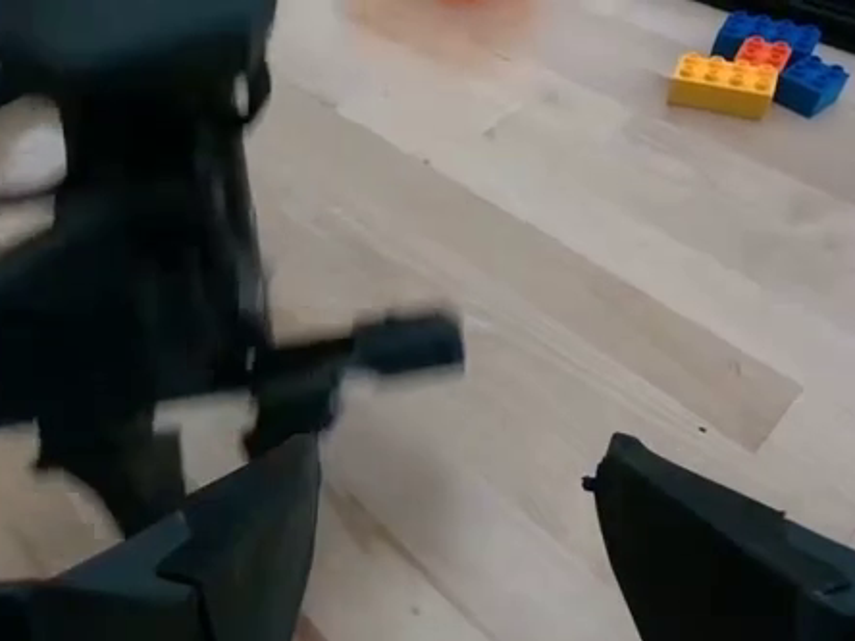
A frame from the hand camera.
> how much do we translate the arm in the plane normal to the approach direction to target the small blue brick at 811,79
Tell me briefly.
Move 25.6 cm right and 7.9 cm up.
> tool tip to the yellow block at 717,85, in tool frame
Reply in plain English.
To get to the yellow block at 717,85: 19.6 cm right, 7.6 cm up and 35.2 cm forward.
> How far ahead of the fingertips, along the gripper's axis, is the small blue brick at 811,79? Tell me briefly.
About 34.9 cm.
